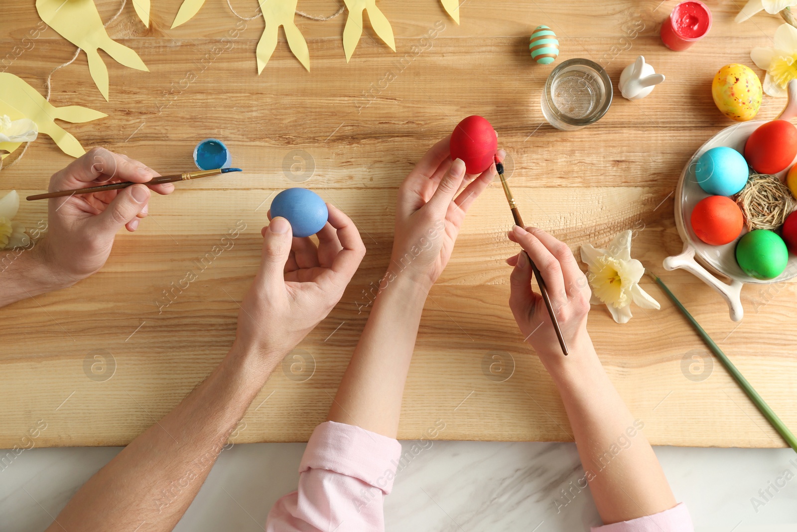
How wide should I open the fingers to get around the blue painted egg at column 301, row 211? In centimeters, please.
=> around 4.2 cm
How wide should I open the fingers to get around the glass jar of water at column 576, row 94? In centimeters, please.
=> around 6.8 cm
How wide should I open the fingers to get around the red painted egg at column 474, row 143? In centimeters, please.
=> around 4.3 cm
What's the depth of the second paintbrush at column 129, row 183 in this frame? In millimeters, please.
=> around 546 mm
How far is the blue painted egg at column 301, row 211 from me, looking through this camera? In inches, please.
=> around 20.3 in
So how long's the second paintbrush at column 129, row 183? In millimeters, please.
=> around 199 mm
